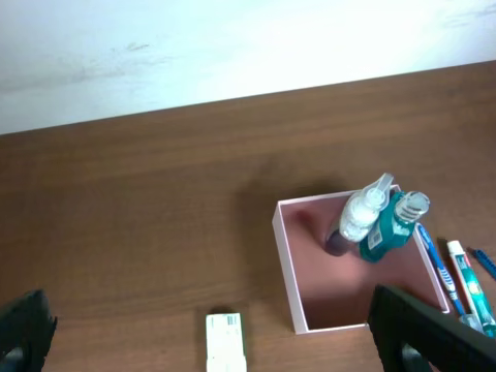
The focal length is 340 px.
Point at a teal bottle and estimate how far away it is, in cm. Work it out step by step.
Pixel: (392, 231)
Edges: (379, 216), (409, 237)
Apparent size = sqrt((409 - 379)**2 + (237 - 216)**2) = 37 px
Actual size ~ 4.7 cm
Depth = focal length * actual size / apparent size = 340 * 4.7 / 37 = 43.2 cm
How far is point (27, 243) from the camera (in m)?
0.622
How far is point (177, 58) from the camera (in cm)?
62.3
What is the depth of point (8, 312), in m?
0.077
